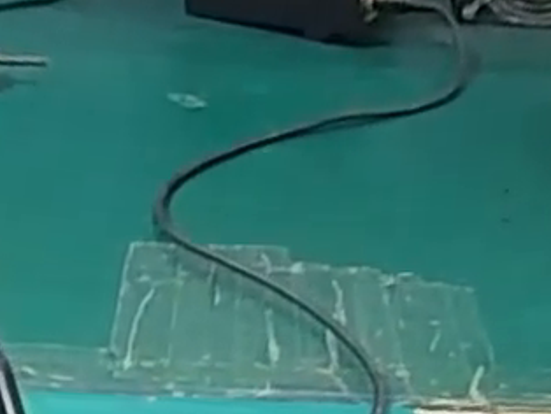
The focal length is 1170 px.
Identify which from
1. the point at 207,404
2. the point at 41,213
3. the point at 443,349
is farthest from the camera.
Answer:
the point at 41,213

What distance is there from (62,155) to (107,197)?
0.129 feet

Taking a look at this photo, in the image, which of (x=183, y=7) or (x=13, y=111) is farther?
(x=183, y=7)

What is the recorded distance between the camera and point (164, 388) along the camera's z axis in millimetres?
488

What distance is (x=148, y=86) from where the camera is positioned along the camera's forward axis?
777mm

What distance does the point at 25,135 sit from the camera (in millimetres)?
728

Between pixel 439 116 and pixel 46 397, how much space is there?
37.9cm

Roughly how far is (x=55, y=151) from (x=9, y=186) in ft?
0.117

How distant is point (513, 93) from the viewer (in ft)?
2.629

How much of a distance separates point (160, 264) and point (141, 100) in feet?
0.686

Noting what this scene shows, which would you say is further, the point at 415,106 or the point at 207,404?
the point at 415,106

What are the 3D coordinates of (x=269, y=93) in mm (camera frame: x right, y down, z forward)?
(-4, -76, 787)

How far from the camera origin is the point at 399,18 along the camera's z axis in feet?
2.826

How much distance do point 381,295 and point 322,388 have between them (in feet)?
0.282

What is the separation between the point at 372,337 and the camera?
1.750ft

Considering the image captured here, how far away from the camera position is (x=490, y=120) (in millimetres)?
772

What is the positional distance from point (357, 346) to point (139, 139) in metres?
0.255

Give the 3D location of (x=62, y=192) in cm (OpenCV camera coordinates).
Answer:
(-13.1, -0.9, 71.3)

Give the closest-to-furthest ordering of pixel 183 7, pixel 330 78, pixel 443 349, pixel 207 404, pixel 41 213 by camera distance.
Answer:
pixel 207 404 → pixel 443 349 → pixel 41 213 → pixel 330 78 → pixel 183 7

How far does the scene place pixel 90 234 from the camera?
27.95 inches

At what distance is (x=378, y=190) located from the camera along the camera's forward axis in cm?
71.4

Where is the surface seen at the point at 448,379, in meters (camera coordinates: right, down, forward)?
(0.075, 0.075, 0.510)

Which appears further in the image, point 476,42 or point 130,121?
point 476,42
